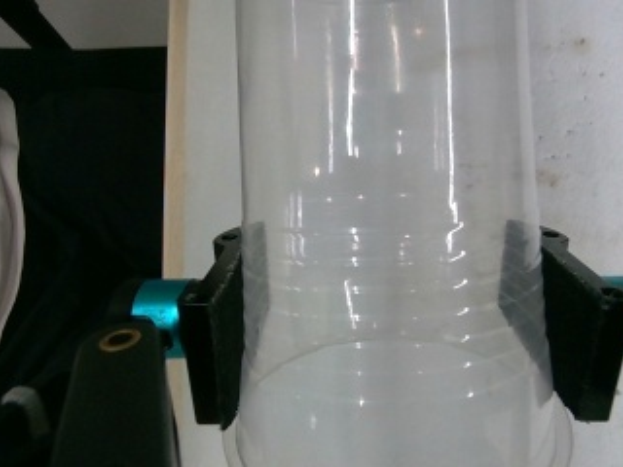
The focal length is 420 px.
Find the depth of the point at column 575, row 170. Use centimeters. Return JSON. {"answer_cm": 19.8}
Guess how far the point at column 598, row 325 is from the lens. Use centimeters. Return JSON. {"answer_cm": 7.1}
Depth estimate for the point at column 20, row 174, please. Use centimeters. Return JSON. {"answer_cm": 36.6}
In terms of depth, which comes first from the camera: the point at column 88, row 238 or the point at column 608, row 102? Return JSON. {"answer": "point at column 608, row 102"}
